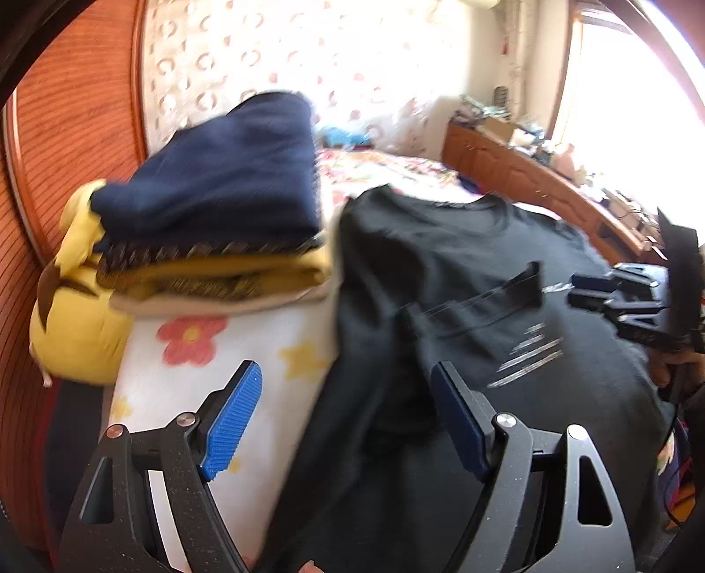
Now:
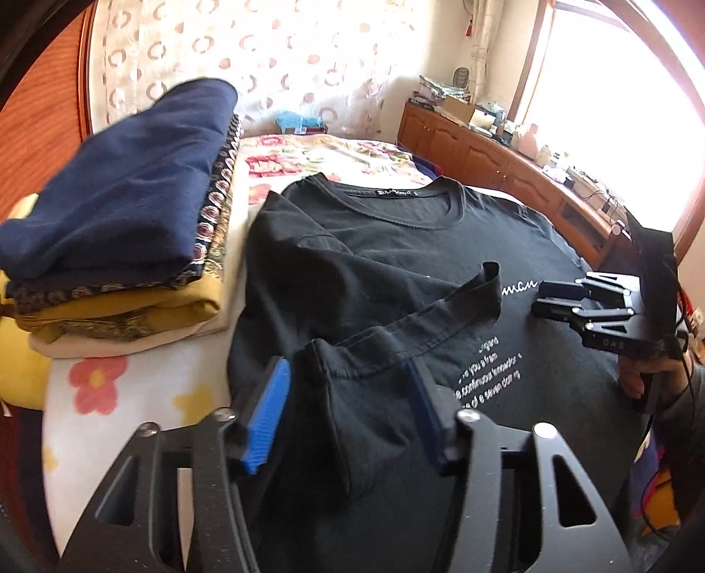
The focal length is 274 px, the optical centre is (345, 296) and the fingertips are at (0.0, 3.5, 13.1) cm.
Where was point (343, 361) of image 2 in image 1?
[428, 325]
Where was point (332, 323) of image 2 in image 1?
[415, 297]
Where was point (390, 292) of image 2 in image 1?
[458, 278]
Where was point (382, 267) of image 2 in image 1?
[450, 260]
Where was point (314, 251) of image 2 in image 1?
[400, 242]
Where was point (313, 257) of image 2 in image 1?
[399, 246]
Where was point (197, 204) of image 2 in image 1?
[312, 191]
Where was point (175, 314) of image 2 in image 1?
[285, 280]
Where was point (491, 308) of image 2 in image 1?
[536, 298]
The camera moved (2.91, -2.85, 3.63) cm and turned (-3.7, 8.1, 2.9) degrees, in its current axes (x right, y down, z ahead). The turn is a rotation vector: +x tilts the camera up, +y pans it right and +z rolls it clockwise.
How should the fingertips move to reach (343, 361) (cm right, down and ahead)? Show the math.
In image 1: (428, 325)
Lens distortion: small
With the camera's turn undone = (428, 325) rotated by (3.7, -8.1, -2.9) degrees = (388, 303)
Disparity in y = 303 - 361 = -58 px
Pixels from centre = 303 - 296 = 7 px
Depth = (focal length * move down - pixels from centre * move ahead) / disparity = (274 * (-2.85) - 7 * 3.63) / (-58) = (-780.9 - 25.41) / (-58) = -806.31 / (-58) = 13.9 cm
Right of the camera = (x - centre x) * depth / focal length = (343 - 345) * 13.9 / 274 = -0.1 cm
Down from the camera = (y - centre y) * depth / focal length = (361 - 296) * 13.9 / 274 = 3.3 cm
Offset = (right, down, depth) - fingertips = (-0.1, 3.3, 13.9) - (0.0, 3.5, 13.1) = (-0.1, -0.2, 0.8) cm
Between the fingers? maybe
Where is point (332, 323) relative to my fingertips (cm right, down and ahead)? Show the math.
In image 1: (415, 297)
Lens distortion: small
With the camera's turn undone = (415, 297) rotated by (3.7, -8.1, -2.9) degrees = (375, 277)
Disparity in y = 277 - 323 = -46 px
Pixels from centre = 277 - 296 = -19 px
Depth = (focal length * move down - pixels from centre * move ahead) / disparity = (274 * (-2.85) - (-19) * 3.63) / (-46) = (-780.9 - (-68.97)) / (-46) = -711.93 / (-46) = 15.5 cm
Right of the camera = (x - centre x) * depth / focal length = (332 - 345) * 15.5 / 274 = -0.7 cm
Down from the camera = (y - centre y) * depth / focal length = (323 - 296) * 15.5 / 274 = 1.5 cm
Offset = (right, down, depth) - fingertips = (-0.7, 1.5, 15.5) - (0.0, 3.5, 13.1) = (-0.7, -2.0, 2.4) cm
Between the fingers? no
